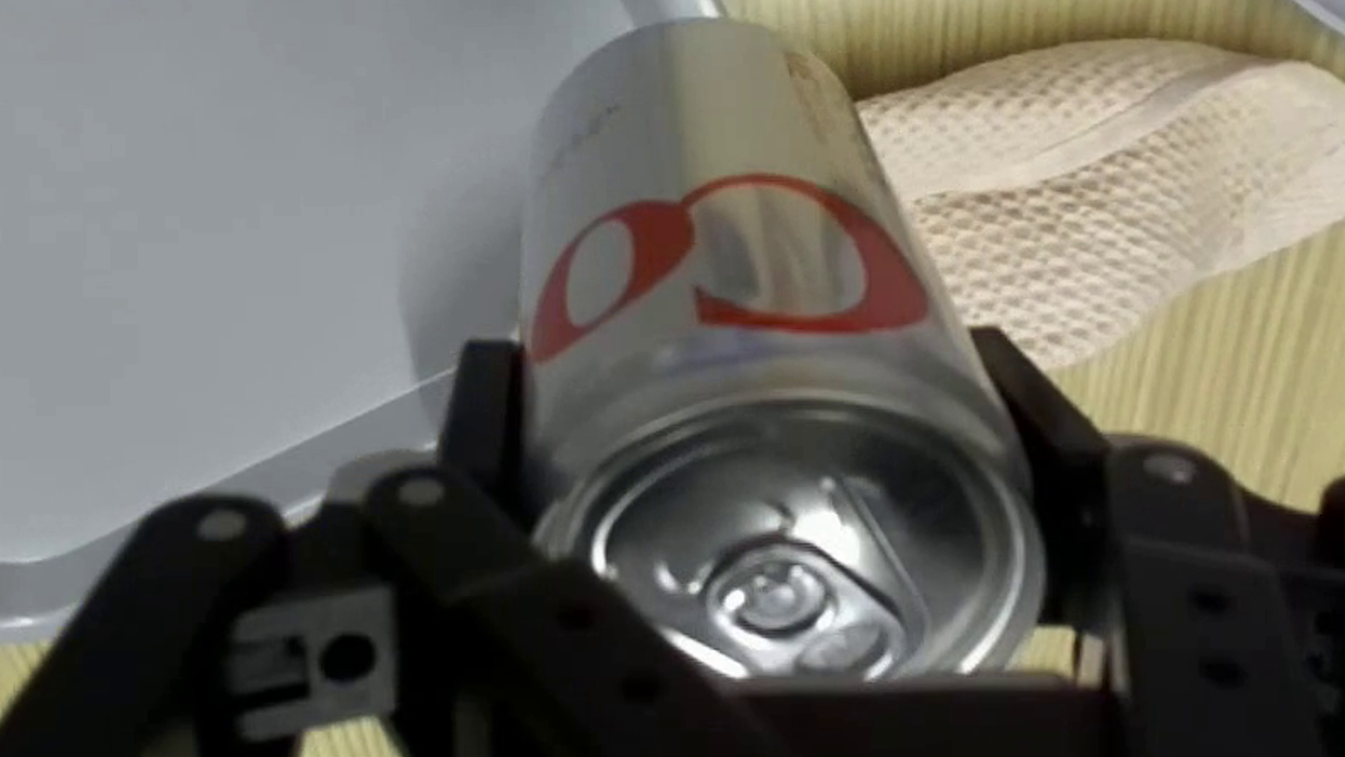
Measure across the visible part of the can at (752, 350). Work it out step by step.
Actual size ≈ 5.1 cm
Edge pixels: (526, 360), (971, 341)
Size in the image = √((971 − 526)² + (360 − 341)²) = 445 px
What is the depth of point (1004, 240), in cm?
30.2
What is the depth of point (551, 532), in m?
0.133
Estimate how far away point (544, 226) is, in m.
0.174
